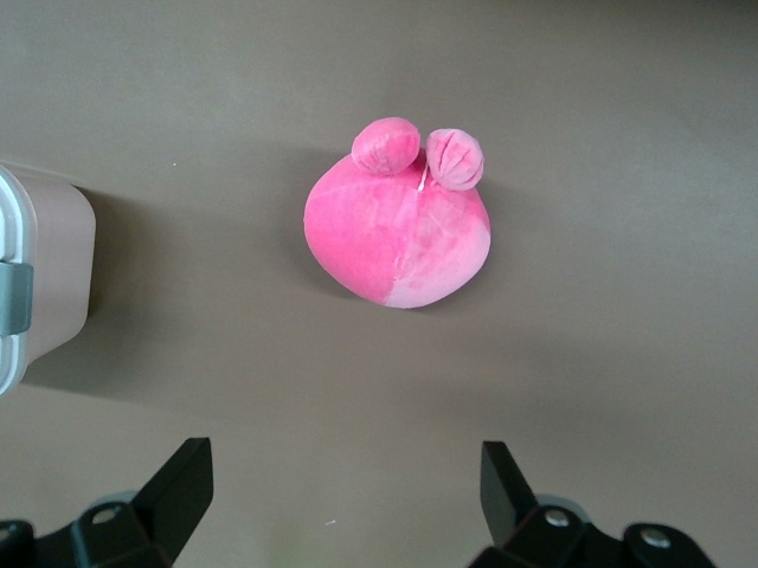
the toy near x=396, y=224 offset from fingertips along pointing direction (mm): 249
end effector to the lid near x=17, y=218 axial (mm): 228
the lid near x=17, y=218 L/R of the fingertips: left
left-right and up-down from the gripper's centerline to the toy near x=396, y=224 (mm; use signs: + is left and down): [-25, -85]
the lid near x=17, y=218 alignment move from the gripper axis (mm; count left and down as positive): [291, -91]
